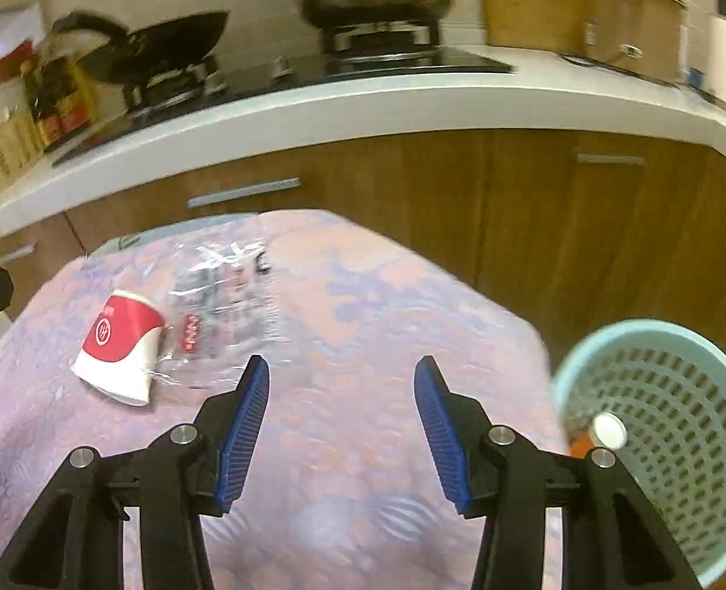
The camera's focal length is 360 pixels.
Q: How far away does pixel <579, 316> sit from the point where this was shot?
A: I'd estimate 62.1cm.
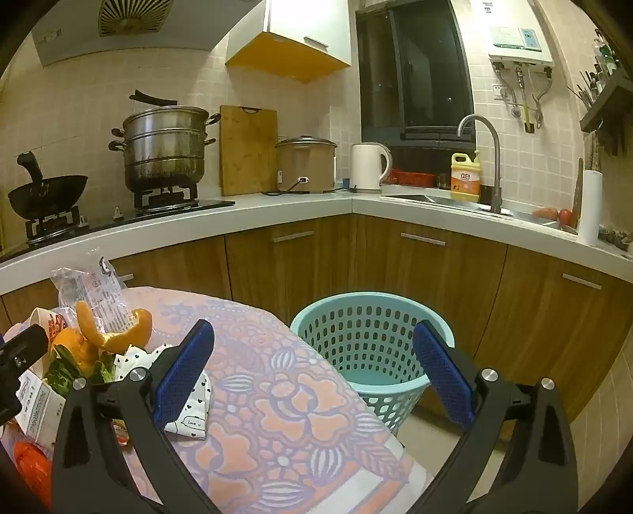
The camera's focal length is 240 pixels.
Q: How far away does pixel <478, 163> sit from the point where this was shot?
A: I'd estimate 86.3cm.
